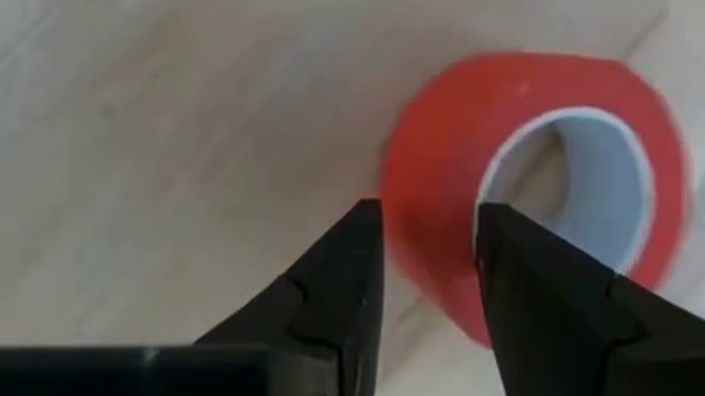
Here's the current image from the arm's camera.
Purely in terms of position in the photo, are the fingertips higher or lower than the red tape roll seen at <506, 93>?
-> lower
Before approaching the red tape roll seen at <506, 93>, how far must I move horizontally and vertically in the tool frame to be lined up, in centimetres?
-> right by 1.5 cm, then up by 2.2 cm
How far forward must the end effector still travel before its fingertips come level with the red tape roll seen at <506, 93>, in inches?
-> 0.3 in
